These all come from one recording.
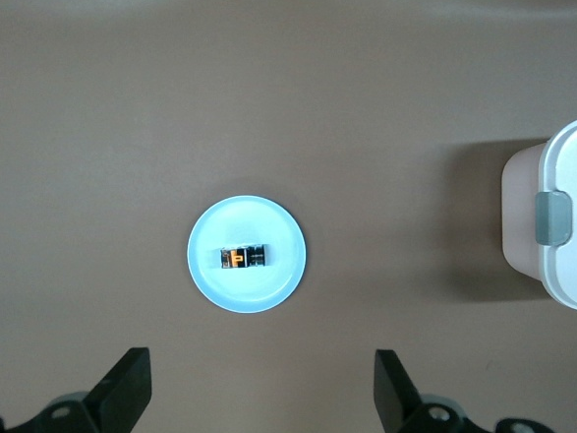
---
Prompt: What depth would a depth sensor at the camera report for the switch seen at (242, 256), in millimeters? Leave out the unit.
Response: 576

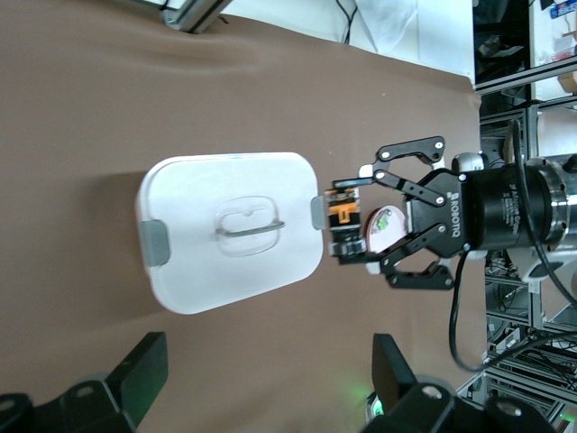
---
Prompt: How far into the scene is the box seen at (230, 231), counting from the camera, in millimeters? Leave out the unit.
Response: 557

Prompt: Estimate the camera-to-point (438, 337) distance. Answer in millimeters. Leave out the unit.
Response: 1230

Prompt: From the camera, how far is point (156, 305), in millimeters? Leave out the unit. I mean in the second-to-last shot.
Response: 619

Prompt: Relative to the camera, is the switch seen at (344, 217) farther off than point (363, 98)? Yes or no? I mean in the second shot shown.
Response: No.

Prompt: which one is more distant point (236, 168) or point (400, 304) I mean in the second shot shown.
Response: point (400, 304)

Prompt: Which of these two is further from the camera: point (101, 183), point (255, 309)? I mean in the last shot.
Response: point (255, 309)

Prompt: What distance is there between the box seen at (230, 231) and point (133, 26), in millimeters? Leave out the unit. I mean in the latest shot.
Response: 403

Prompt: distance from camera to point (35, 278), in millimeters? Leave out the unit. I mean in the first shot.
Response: 616

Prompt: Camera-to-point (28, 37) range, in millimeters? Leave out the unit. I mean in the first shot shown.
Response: 595

